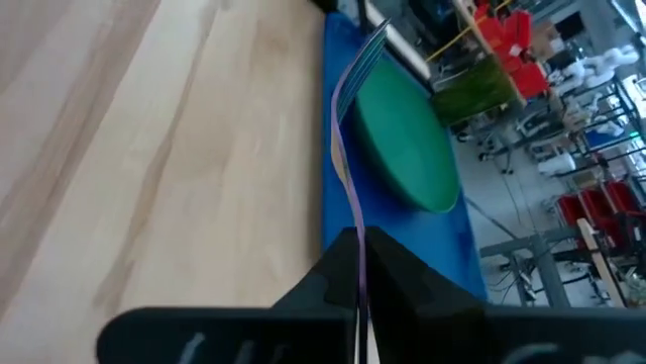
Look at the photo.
the surface at 609,87 camera distance (millimeters): 3035
the surface at 183,140 vs the surface at 277,32 nearer camera: surface at 183,140
farther one between the surface at 25,84 and the surface at 321,264: surface at 25,84
the surface at 172,301 camera distance (millimeters): 207
